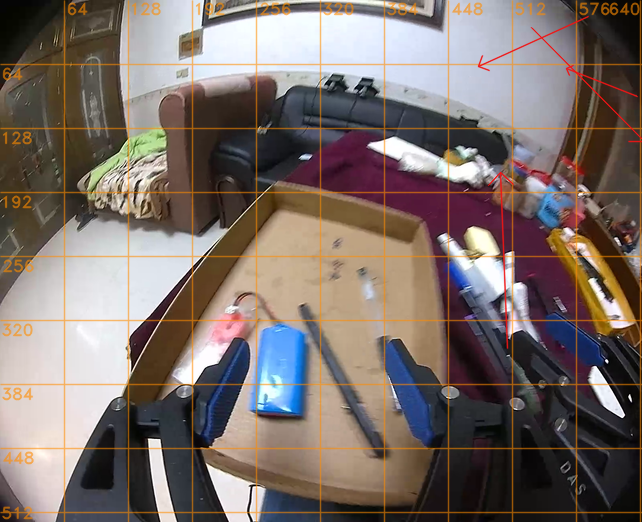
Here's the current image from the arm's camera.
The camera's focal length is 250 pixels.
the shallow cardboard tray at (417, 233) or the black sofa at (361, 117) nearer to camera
the shallow cardboard tray
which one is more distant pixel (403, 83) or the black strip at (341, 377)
pixel (403, 83)
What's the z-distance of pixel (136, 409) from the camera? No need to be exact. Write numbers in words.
six centimetres
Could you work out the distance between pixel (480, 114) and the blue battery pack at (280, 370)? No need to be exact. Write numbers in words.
one hundred ninety-nine centimetres
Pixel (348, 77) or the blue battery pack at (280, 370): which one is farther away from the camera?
pixel (348, 77)
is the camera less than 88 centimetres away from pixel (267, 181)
no
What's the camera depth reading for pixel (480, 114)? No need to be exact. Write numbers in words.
one hundred nineteen centimetres
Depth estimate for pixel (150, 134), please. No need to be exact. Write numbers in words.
one hundred forty-eight centimetres
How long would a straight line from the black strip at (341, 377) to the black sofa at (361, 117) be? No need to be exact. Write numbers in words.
one hundred sixty centimetres
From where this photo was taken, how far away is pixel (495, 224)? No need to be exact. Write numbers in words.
forty-two centimetres
